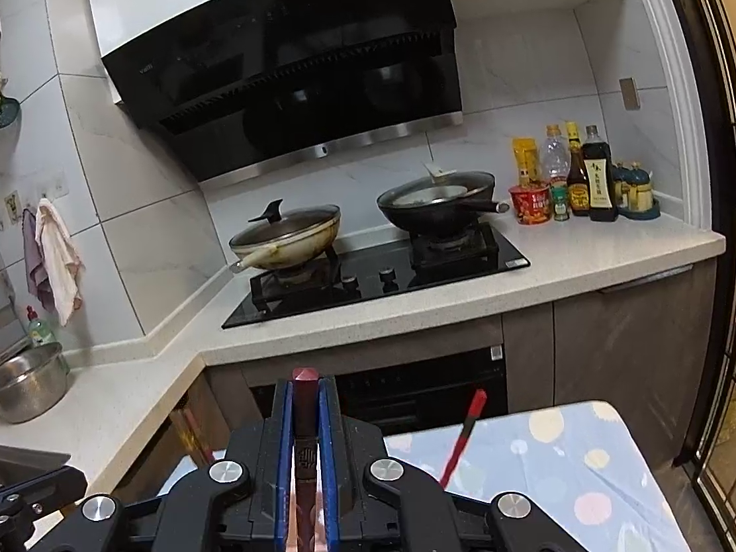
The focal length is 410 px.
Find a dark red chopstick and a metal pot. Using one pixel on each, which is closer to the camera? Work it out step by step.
Dark red chopstick: pixel (478, 396), depth: about 28.8 cm
Metal pot: pixel (284, 241), depth: about 101.2 cm
Comparison: 28.8 < 101.2
Answer: dark red chopstick
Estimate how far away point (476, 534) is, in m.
0.063
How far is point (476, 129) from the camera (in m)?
1.164
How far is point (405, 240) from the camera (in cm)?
127.2
